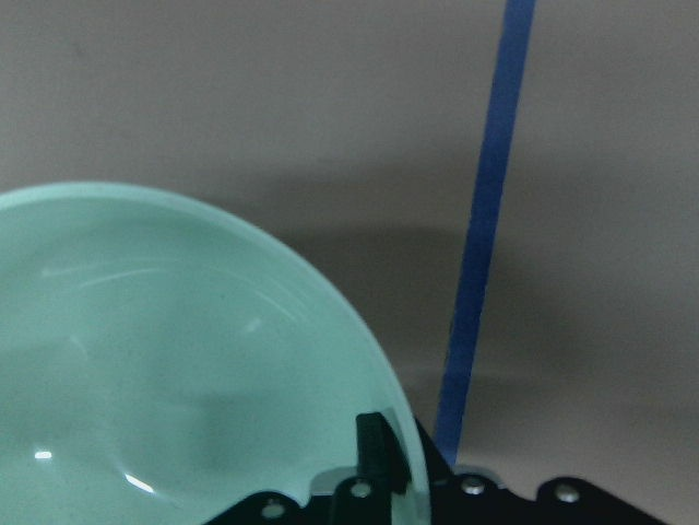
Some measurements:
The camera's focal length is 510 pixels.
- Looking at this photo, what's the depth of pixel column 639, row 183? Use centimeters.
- The depth is 17.3 cm.
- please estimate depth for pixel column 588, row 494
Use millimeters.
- Its depth is about 108 mm.
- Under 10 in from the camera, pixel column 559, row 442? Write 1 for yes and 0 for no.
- 1
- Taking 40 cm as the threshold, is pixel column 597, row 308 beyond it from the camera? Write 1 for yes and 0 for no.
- 0
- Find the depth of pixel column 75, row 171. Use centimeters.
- Around 17.5 cm.
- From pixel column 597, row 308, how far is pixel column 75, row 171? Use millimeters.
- About 188 mm apart.
